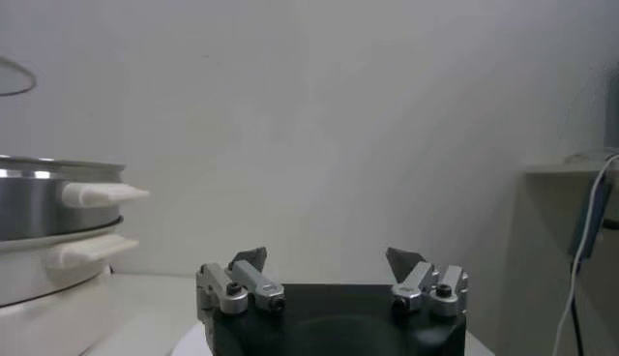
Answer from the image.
Please estimate how far the spot at (x=550, y=260) lies from the spot at (x=117, y=38).
[A] 107.3 centimetres
[B] 211.3 centimetres
[C] 54.5 centimetres
[D] 27.7 centimetres
Answer: [A]
What distance separates the spot at (x=550, y=260) from the camera?
[A] 35.0 centimetres
[B] 72.7 centimetres
[C] 151.0 centimetres
Answer: [B]
Please report the distance between the lens and the spot at (x=117, y=38).
[A] 65.0 centimetres
[B] 39.9 centimetres
[C] 24.5 centimetres
[D] 105.9 centimetres
Answer: [A]
Straight-line distance, the spot at (x=71, y=122) to the spot at (x=280, y=226)?
[A] 76.7 centimetres
[B] 48.6 centimetres
Answer: [B]
In the actual world, the spot at (x=526, y=214) is how far from the spot at (x=274, y=67)?
[A] 41.5 centimetres
[B] 65.6 centimetres
[C] 103.6 centimetres
Answer: [B]
